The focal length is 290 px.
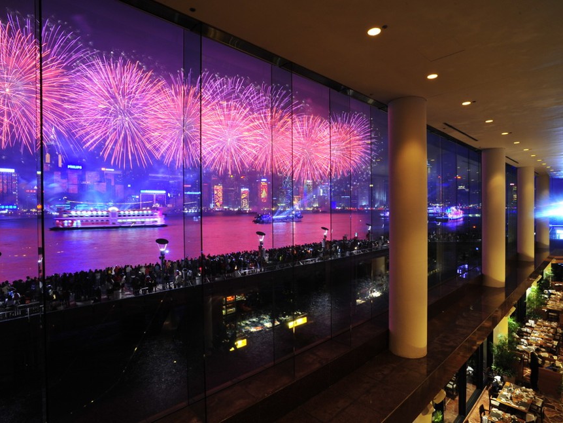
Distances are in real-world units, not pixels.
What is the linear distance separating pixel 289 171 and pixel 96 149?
7855mm

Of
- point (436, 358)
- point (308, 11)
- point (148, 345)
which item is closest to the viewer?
point (308, 11)

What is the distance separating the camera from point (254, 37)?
3.13 meters

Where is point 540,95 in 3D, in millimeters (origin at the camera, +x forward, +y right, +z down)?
(4708, 4265, -1901)

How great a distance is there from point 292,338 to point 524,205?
14214 mm

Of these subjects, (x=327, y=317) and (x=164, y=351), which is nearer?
(x=164, y=351)

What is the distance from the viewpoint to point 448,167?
10400 mm

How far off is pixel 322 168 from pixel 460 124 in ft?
11.7

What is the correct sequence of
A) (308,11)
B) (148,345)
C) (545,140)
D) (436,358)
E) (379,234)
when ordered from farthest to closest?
(379,234)
(545,140)
(148,345)
(436,358)
(308,11)

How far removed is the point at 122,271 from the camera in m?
11.0

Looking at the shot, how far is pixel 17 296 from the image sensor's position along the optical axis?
724 cm

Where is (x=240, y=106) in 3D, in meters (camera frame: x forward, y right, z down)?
(6.90, -0.96, -2.50)

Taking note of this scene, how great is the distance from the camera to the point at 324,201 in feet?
27.1

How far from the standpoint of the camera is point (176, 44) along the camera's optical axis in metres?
4.11

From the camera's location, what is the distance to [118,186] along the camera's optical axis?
1185 centimetres

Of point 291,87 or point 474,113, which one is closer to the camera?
point 291,87

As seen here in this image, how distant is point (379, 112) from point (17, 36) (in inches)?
275

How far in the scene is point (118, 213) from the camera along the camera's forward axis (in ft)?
54.0

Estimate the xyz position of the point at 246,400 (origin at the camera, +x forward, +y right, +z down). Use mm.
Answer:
(3528, -429, 2297)

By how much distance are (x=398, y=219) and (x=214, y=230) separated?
39046mm

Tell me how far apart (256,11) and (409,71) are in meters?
2.31

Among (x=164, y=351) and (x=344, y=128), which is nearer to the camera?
(x=164, y=351)

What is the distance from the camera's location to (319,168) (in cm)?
843
